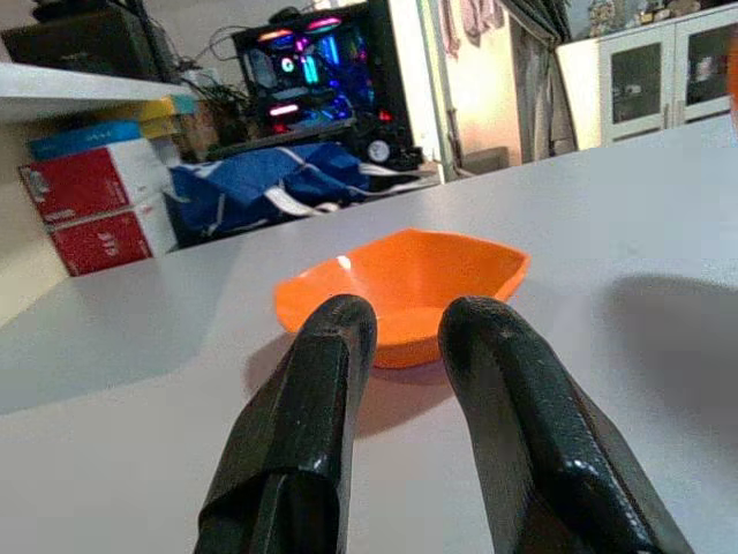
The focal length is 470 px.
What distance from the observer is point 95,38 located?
36.76 inches

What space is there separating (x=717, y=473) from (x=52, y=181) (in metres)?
0.947

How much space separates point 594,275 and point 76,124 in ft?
3.166

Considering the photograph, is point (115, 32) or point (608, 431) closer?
point (608, 431)

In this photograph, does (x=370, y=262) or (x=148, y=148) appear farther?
(x=148, y=148)

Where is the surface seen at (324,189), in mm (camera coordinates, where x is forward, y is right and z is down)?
(958, -101, -181)

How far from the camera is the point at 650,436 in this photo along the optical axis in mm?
235

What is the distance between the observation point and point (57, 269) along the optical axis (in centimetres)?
82.1

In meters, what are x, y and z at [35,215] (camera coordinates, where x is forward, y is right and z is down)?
(0.803, -0.581, -0.110)

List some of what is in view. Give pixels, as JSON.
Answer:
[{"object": "bowl", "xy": [401, 291]}]

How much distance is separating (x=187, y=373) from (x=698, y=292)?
41.1cm

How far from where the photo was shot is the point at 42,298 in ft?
2.490

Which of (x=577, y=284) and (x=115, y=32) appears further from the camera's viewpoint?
(x=115, y=32)

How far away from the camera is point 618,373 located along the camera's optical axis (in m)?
0.284

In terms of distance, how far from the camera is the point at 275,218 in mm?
938

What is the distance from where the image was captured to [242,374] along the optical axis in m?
0.386

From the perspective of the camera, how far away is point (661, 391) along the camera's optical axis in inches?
10.34

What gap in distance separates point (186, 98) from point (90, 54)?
0.195 metres
